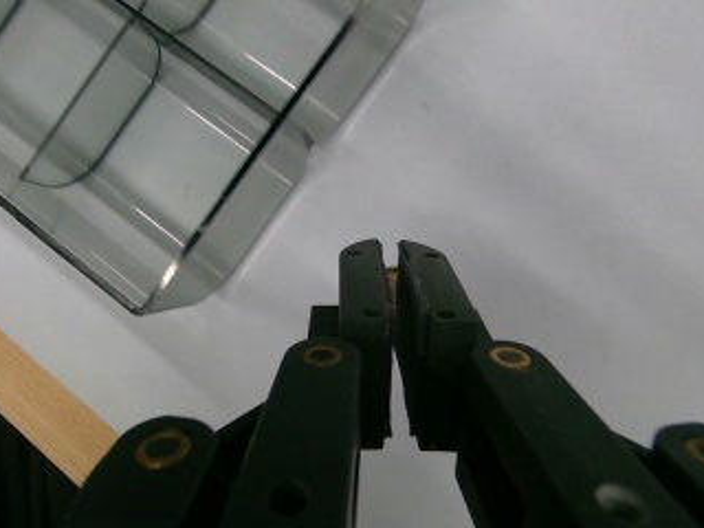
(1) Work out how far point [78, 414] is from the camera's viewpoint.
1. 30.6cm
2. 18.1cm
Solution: 2. 18.1cm
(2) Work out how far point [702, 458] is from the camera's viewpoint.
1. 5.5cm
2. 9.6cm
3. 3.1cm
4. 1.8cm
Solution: 1. 5.5cm
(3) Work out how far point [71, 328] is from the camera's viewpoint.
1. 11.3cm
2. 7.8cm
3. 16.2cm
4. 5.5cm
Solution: 3. 16.2cm
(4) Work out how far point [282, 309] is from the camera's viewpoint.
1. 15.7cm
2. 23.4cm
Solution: 1. 15.7cm
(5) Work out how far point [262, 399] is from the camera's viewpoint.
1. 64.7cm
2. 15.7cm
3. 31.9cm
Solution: 2. 15.7cm
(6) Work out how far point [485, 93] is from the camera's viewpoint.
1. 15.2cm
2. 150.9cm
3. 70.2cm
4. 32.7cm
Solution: 1. 15.2cm
